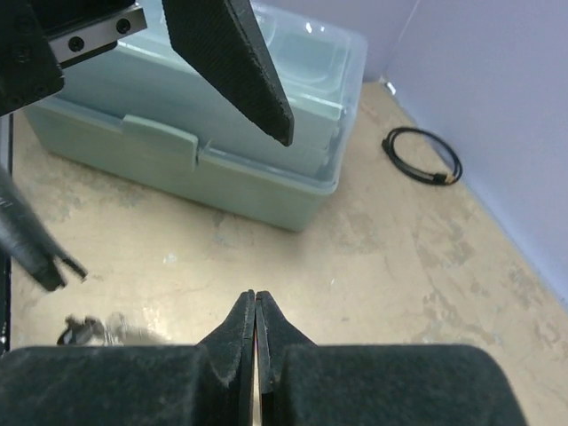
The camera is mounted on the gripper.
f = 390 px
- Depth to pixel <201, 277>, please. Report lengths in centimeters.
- around 47.6 centimeters
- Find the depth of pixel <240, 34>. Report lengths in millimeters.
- around 115 millimeters
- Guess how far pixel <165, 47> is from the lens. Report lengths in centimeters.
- around 40.2 centimeters
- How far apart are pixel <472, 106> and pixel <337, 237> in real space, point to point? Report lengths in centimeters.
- around 37.3 centimeters
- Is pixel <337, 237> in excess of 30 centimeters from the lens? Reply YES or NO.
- YES
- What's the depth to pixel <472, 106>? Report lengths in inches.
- around 27.9 inches
